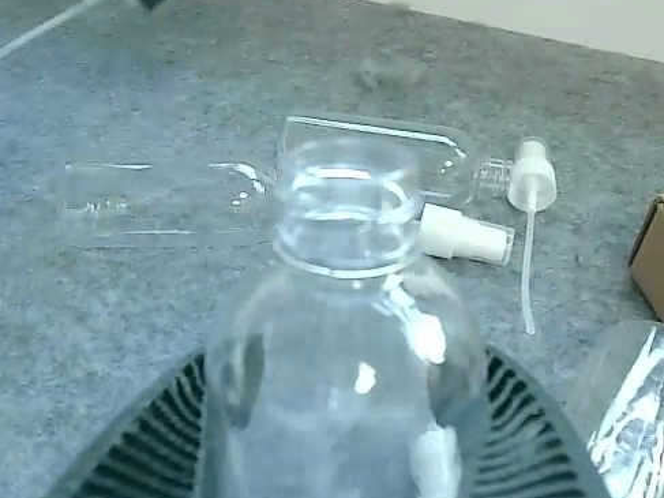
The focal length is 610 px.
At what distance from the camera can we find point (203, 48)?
17.53 inches

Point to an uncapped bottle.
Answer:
[341, 292]

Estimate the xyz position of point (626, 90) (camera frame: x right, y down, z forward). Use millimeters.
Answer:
(185, -100, 382)

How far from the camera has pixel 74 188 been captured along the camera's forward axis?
12.95 inches

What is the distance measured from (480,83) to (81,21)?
31.8cm

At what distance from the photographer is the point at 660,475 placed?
173mm

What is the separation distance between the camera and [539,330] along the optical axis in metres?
0.250

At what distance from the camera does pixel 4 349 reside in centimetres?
25.4

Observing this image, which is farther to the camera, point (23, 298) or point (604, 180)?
point (604, 180)

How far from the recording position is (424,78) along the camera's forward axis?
0.402 m

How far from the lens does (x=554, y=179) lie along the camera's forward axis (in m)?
0.295

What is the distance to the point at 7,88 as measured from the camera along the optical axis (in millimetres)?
412

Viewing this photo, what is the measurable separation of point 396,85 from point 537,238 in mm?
158

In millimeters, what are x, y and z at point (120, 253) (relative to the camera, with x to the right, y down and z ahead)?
(-100, 2, 293)

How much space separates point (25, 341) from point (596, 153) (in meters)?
0.297

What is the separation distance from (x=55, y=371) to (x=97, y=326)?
2.4 centimetres

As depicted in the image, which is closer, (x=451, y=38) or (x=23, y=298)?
(x=23, y=298)

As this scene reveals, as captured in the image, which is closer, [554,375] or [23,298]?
[554,375]
